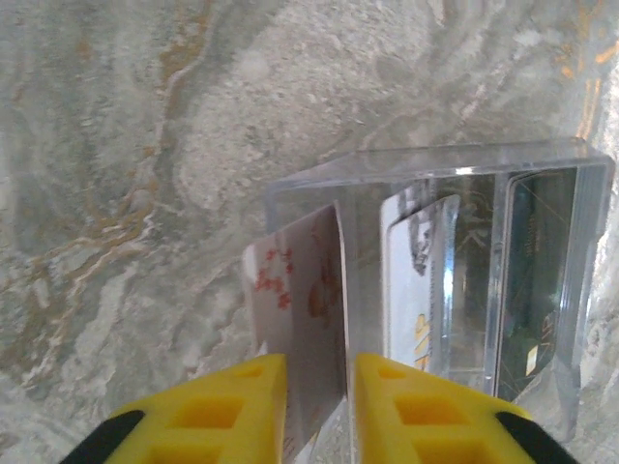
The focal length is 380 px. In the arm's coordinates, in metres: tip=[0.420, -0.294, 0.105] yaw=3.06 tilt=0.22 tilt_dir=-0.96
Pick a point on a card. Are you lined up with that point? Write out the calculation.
Card: pixel (295, 290)
Where the gripper would land: (330, 327)
Error right in the picture ≈ -0.008 m
Error up in the picture ≈ 0.015 m
Picture right, in the arm's axes = (cos(yaw), sin(yaw)) = (cos(3.06), sin(3.06)) = (-0.997, 0.082)
Picture up, in the arm's axes = (-sin(yaw), cos(yaw)) = (-0.082, -0.997)
Move = error right * picture right + error up * picture up = -0.008 * (-0.997, 0.082) + 0.015 * (-0.082, -0.997) = (0.007, -0.016) m
New position = tip + move = (0.420, -0.294) + (0.007, -0.016) = (0.427, -0.310) m
Length of the move = sqrt(0.007^2 + (-0.016)^2) = 0.017 m
Lined up (within 0.02 m)? 0.017 < 0.02, so yes
